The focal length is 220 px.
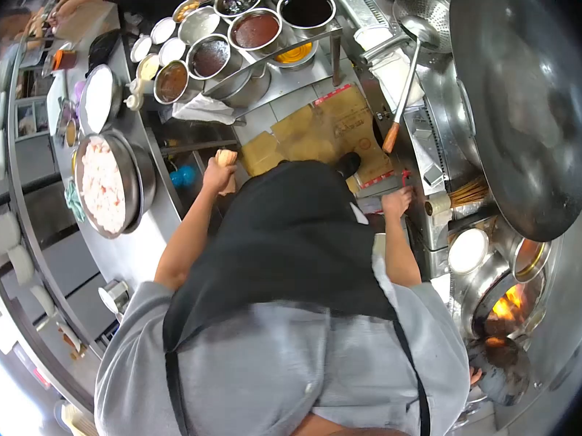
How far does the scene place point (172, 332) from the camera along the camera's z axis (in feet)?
0.51

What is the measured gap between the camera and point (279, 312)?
0.589 feet

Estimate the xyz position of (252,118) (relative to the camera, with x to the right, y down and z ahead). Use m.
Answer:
(-0.251, -0.670, 1.378)

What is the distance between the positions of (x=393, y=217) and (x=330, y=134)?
88.3 centimetres

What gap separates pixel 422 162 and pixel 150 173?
885 millimetres

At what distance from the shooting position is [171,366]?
0.425 feet

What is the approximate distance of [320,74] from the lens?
40.31 inches

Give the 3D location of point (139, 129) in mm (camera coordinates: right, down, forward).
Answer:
(-579, -351, 673)

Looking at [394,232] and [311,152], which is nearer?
[394,232]

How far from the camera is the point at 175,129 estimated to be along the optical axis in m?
0.98

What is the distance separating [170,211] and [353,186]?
3.582 feet

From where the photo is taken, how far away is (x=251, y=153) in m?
1.44

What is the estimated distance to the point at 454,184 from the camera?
62.3 cm

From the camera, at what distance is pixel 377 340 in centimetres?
18.3

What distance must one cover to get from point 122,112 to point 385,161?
4.703ft

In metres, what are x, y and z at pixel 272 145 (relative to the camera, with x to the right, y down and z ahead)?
(-0.116, -0.476, 1.412)

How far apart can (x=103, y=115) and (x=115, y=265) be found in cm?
87.7

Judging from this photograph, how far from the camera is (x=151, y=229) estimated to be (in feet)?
3.17

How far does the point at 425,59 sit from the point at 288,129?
98.1 centimetres
